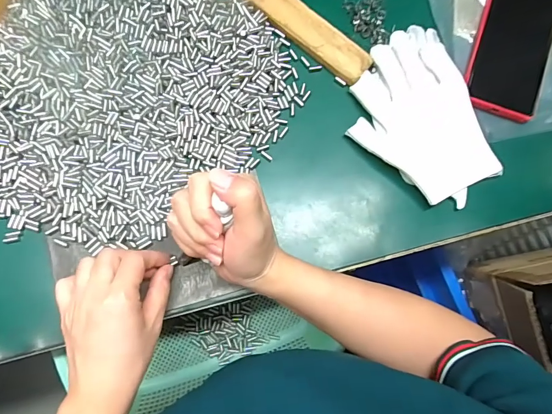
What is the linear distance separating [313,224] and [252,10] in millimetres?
235

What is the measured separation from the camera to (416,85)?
383 millimetres

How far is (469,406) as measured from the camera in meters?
0.217

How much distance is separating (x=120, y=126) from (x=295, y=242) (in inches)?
8.02

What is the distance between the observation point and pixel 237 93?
370 mm

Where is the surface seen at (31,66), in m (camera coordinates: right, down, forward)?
(-0.238, -0.136, 0.349)

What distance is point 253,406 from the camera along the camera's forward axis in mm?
233

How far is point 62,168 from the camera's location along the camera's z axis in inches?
13.13

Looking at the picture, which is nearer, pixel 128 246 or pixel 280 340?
pixel 128 246

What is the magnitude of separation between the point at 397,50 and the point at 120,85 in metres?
0.286

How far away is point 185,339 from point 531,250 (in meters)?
0.588

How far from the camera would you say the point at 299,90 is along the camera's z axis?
38.3 cm

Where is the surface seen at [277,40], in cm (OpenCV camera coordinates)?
(0.1, -17.5, 39.1)

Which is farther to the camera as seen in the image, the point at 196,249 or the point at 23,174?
the point at 23,174

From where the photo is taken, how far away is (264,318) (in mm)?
462

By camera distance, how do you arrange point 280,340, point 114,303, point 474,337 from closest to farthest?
point 114,303, point 474,337, point 280,340

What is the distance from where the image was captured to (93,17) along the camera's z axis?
1.191 ft

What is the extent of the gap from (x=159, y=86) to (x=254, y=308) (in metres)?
0.284

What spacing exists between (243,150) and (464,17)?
0.926 feet

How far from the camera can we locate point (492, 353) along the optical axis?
0.924 feet

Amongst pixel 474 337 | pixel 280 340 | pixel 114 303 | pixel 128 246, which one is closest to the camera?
pixel 114 303

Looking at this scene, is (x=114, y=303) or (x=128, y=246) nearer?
(x=114, y=303)

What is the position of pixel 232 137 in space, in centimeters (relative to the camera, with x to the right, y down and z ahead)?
(-4.4, -6.8, 36.2)
